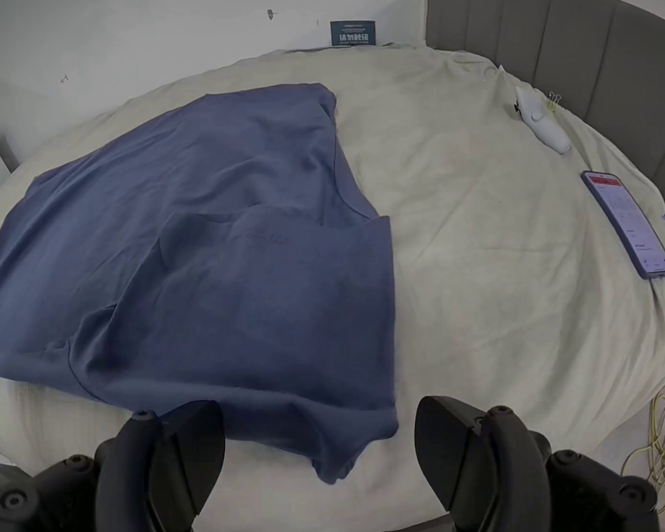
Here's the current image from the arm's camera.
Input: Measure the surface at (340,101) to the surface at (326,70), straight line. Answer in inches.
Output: 8.4in
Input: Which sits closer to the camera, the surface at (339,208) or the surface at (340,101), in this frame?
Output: the surface at (339,208)
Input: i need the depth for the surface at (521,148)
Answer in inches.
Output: 10.7in
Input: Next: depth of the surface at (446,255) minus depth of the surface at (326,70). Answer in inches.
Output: -11.5in
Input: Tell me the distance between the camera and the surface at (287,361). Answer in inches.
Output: 6.8in
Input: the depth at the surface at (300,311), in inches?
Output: 7.6in
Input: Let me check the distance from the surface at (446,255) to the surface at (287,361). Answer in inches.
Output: 5.2in
